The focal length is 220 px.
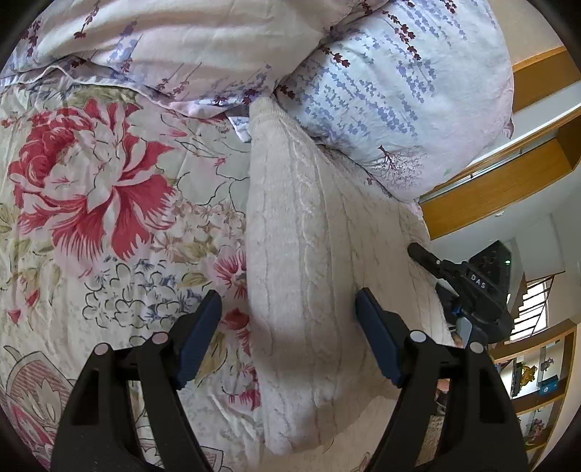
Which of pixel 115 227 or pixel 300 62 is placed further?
pixel 300 62

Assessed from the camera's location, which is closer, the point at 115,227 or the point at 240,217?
the point at 115,227

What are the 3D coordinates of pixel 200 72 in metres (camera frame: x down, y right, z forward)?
(-0.116, -0.062, 0.116)

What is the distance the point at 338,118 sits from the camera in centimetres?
22.0

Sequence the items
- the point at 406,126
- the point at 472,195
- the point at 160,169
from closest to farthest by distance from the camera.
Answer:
the point at 160,169
the point at 406,126
the point at 472,195

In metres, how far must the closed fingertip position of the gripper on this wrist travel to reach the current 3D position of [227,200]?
0.074

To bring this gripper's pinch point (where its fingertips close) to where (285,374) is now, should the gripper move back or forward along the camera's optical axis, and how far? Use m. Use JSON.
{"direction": "back", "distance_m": 0.032}

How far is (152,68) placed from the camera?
3.81 inches

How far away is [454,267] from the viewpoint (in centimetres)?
19.4

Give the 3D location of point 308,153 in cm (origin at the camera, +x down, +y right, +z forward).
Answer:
(-5.5, 1.3, 13.7)

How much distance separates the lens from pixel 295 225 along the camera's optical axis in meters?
0.113

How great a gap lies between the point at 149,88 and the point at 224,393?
0.700 ft

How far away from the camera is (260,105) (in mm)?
162

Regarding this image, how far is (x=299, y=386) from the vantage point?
0.096 meters

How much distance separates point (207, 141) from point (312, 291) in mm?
130

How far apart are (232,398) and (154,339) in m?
0.063

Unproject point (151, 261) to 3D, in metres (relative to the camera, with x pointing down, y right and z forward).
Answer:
(0.013, -0.071, 0.099)

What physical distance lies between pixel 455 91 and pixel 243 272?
1.073 feet

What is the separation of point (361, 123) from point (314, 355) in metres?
0.246

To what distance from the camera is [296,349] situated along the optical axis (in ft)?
0.325

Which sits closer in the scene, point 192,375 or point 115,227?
point 192,375

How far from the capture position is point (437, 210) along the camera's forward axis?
1.425 metres

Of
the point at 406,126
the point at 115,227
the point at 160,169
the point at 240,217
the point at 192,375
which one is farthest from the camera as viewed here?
the point at 406,126

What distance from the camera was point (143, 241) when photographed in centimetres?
9.9

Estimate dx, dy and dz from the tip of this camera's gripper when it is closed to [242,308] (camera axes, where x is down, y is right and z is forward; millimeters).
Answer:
(7, -27, -4)

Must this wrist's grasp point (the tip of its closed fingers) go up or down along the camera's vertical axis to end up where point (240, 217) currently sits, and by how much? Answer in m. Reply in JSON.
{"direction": "up", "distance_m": 0.048}

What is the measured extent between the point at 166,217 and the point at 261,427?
0.139m
